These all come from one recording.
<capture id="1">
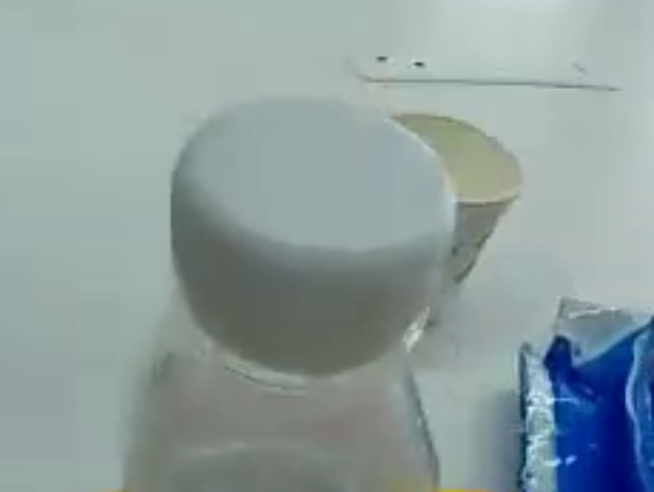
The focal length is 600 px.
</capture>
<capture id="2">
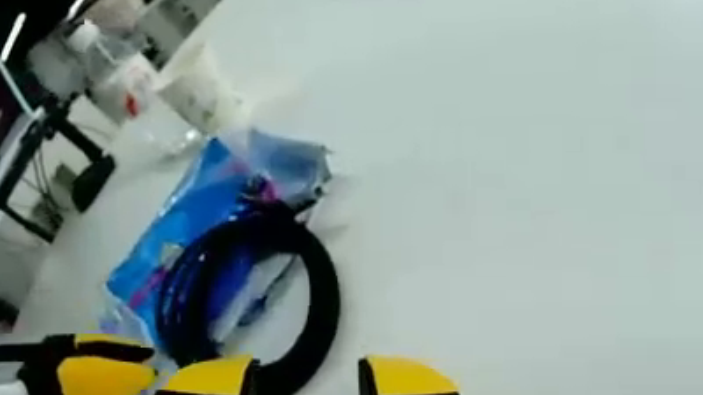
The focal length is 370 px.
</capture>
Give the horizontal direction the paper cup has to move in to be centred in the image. right
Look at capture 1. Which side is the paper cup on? right
